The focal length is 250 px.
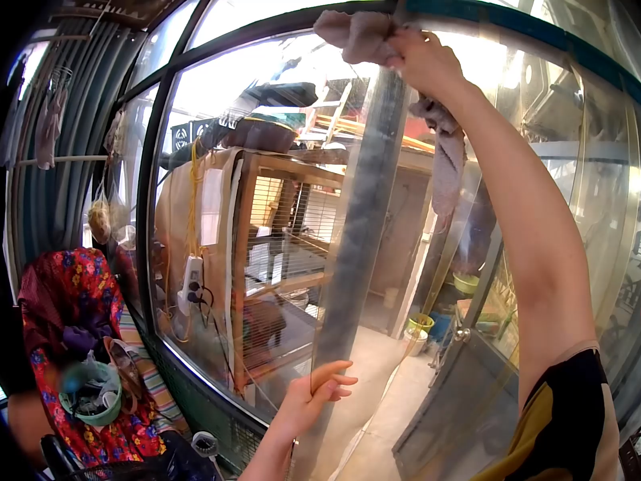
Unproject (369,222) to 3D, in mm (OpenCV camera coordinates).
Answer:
(77, -29, 387)

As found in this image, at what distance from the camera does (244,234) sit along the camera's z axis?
0.80 metres

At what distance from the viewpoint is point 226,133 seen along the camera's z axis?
1.32 meters

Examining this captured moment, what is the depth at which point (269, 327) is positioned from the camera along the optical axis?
4.878ft

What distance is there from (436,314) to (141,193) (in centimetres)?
308.5

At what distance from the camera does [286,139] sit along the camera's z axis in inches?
33.11

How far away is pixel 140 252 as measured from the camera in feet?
2.75

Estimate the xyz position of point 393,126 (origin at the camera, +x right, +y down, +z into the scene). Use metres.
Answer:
(0.095, -0.155, 0.296)

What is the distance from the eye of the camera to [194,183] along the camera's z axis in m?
0.74

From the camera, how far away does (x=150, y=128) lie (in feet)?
2.41

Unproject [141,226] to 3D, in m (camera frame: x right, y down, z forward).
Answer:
(-0.741, -0.066, 0.816)

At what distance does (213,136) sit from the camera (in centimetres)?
122.2

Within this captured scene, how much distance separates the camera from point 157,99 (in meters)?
0.71
